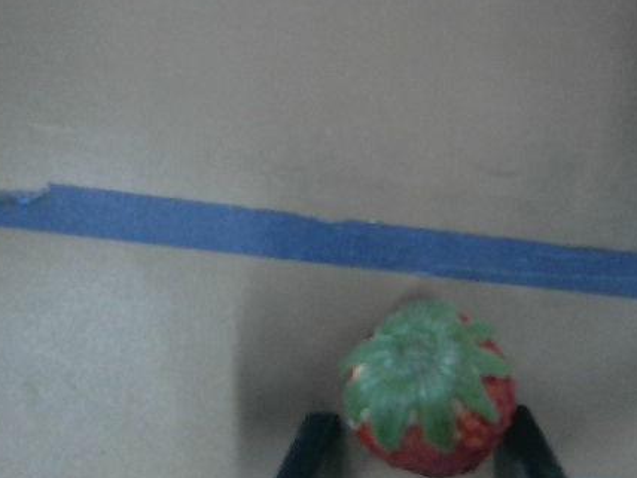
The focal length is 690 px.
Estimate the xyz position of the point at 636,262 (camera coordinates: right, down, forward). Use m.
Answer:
(0.068, 0.005, 0.145)

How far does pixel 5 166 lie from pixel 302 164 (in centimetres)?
5.8

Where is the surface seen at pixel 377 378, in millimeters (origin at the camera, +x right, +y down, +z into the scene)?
(11, 25, 126)

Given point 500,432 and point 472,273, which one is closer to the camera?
point 500,432

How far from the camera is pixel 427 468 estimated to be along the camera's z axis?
125 mm

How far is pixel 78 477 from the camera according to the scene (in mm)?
152

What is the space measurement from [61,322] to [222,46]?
0.065m

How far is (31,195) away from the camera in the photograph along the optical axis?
0.459ft

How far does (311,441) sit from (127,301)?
0.155 ft

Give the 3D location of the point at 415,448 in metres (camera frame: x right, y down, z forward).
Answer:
(0.017, 0.037, 0.122)

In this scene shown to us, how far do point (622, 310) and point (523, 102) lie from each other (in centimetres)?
5.1

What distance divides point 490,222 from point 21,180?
95mm

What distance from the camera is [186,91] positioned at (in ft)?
0.447

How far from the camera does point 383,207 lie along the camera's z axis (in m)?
0.141

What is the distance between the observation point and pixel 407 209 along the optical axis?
142mm

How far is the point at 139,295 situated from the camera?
144 mm

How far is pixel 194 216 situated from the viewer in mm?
141

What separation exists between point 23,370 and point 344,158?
0.079 metres

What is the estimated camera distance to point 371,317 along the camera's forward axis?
146mm

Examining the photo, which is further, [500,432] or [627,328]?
[627,328]
